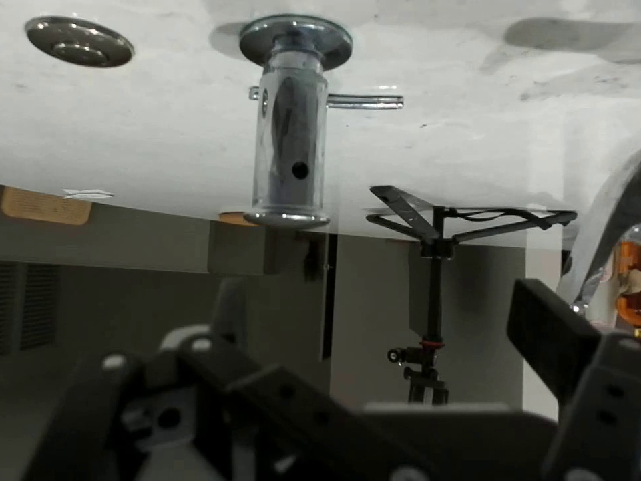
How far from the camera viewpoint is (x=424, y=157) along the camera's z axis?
0.429 meters

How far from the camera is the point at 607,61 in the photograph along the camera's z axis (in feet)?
0.747

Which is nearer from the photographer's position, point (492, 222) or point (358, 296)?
point (492, 222)

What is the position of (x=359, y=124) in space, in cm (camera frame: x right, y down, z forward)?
(2.6, -7.9, 33.9)

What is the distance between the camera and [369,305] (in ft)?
14.014

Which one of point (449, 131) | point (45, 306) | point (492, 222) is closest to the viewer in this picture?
point (449, 131)

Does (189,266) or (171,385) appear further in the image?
(189,266)

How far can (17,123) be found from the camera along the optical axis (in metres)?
0.373

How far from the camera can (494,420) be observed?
0.096m

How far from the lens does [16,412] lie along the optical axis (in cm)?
447.7

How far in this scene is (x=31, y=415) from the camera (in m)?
4.416

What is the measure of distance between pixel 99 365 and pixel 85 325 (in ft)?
21.736

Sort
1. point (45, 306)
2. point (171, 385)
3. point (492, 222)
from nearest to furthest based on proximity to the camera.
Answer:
1. point (171, 385)
2. point (492, 222)
3. point (45, 306)

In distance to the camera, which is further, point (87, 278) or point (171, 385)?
point (87, 278)

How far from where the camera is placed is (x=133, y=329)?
5918mm

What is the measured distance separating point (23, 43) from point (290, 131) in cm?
14.0

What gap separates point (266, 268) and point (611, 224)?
605.5cm

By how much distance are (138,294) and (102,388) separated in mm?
6291

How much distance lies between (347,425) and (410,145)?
32.9cm

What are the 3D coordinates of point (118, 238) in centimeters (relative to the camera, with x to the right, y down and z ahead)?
(-200.2, -2.4, 471.7)

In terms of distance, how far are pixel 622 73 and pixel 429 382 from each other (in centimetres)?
52.7

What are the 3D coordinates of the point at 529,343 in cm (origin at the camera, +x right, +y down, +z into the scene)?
(6.2, 3.1, 15.1)

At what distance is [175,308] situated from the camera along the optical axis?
588.7 cm
